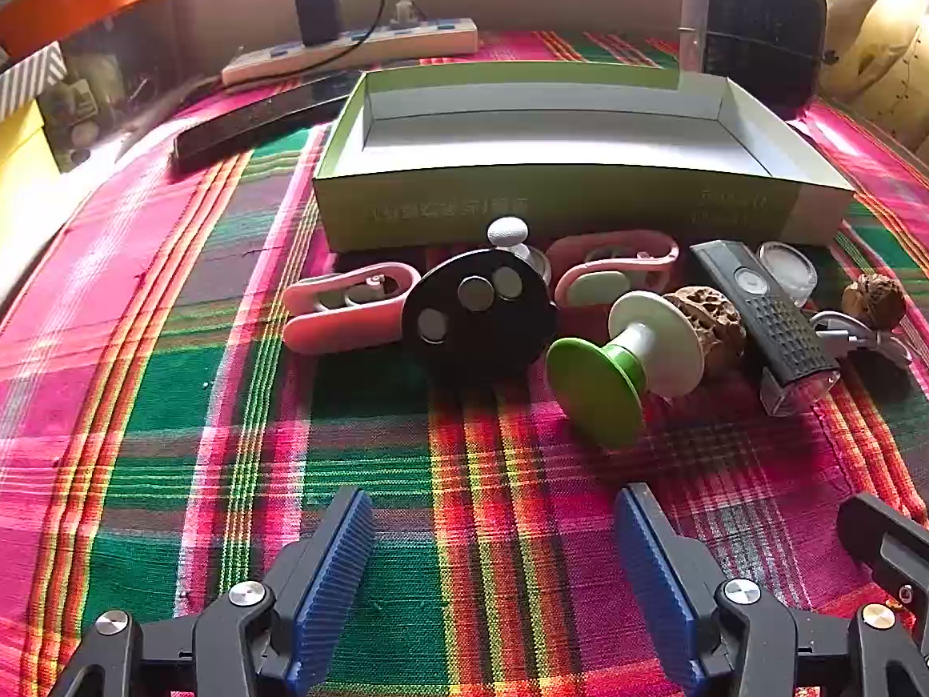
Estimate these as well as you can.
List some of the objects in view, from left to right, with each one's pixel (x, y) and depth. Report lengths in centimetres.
1. black rectangular device: [320, 100], 29.4 cm
2. green open box: [424, 154], 24.5 cm
3. white power strip: [458, 36], 38.6 cm
4. black round disc: [485, 315], 14.6 cm
5. green and white knob: [653, 346], 12.7 cm
6. black rectangular device: [791, 366], 12.7 cm
7. white cable: [839, 333], 14.9 cm

